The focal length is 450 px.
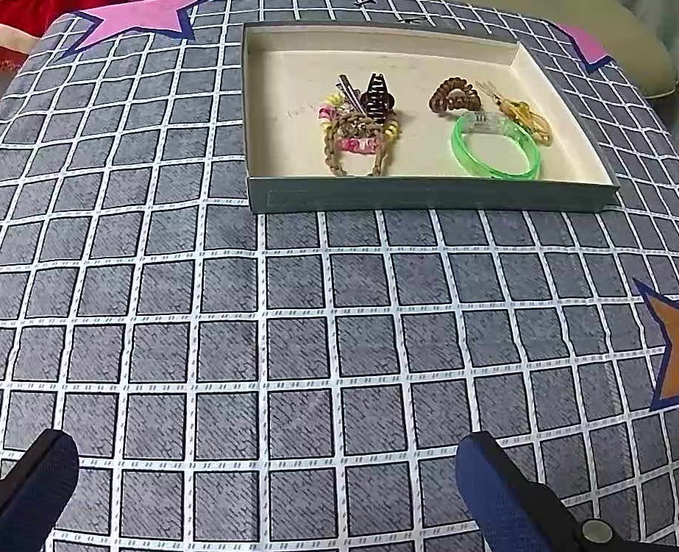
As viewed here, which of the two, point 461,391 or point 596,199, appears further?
point 596,199

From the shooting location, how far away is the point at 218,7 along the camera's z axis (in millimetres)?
454

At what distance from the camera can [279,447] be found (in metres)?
0.220

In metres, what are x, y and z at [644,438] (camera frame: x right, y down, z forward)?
(0.212, 0.102, 0.243)

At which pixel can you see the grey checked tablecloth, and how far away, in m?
(187,316), 0.251 m

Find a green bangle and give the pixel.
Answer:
[496,151]

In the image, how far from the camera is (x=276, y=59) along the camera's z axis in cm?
38.8

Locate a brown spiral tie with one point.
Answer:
[454, 95]

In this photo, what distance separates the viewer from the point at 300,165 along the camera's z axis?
1.041 feet

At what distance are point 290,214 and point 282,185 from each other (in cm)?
2.9

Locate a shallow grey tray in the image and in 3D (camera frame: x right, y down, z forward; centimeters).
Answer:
(423,202), at (5.8, -5.0, 30.4)

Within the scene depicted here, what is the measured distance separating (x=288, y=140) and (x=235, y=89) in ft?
0.283

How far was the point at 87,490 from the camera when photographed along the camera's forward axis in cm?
19.2

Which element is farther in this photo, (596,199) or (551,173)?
(551,173)

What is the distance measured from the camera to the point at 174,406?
22.4 cm

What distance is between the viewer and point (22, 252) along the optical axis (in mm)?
260

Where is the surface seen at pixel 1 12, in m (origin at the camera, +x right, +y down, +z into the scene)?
(-0.715, -0.615, 0.675)

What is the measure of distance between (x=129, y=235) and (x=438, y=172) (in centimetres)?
22.4

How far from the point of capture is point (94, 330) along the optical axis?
9.39 inches

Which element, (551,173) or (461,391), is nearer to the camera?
(461,391)

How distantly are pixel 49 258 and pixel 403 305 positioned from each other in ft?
0.766
